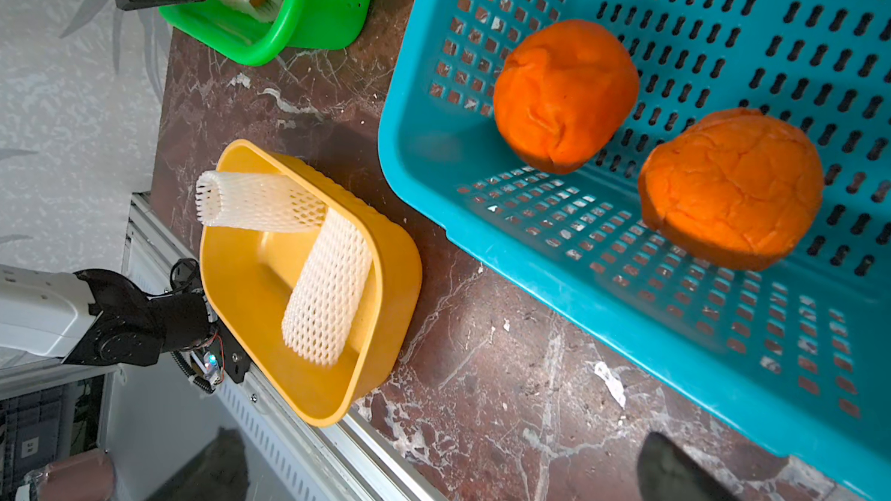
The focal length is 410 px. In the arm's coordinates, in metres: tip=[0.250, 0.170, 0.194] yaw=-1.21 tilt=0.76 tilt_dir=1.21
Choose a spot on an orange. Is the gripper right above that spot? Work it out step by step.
Orange: pixel (568, 80)
Going straight down, the gripper lands at: (619, 310)
Error right in the image ≈ -0.007 m
Error up in the image ≈ 0.112 m
Image right, in the arm's axes = (cos(yaw), sin(yaw)) = (cos(-1.21), sin(-1.21)) = (0.353, -0.936)
Image up, in the arm's axes = (-sin(yaw), cos(yaw)) = (0.936, 0.353)
Move = error right × image right + error up × image up = -0.007 × (0.353, -0.936) + 0.112 × (0.936, 0.353) = (0.102, 0.046) m
New position = tip + move = (0.250, 0.170) + (0.102, 0.046) = (0.352, 0.216) m
Distance to move = √(0.102² + 0.046²) = 0.112 m
Lined up (within 0.02 m)? 0.112 ≥ 0.02, so no
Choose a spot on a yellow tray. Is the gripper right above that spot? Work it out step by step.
Yellow tray: pixel (253, 262)
Going straight down, the gripper lands at: (619, 310)
Error right in the image ≈ -0.377 m
Error up in the image ≈ 0.004 m
Image right, in the arm's axes = (cos(yaw), sin(yaw)) = (cos(-1.21), sin(-1.21)) = (0.353, -0.936)
Image up, in the arm's axes = (-sin(yaw), cos(yaw)) = (0.936, 0.353)
Move = error right × image right + error up × image up = -0.377 × (0.353, -0.936) + 0.004 × (0.936, 0.353) = (-0.129, 0.354) m
New position = tip + move = (0.250, 0.170) + (-0.129, 0.354) = (0.121, 0.524) m
Distance to move = √((-0.129)² + 0.354²) = 0.377 m
Lined up (within 0.02 m)? 0.377 ≥ 0.02, so no
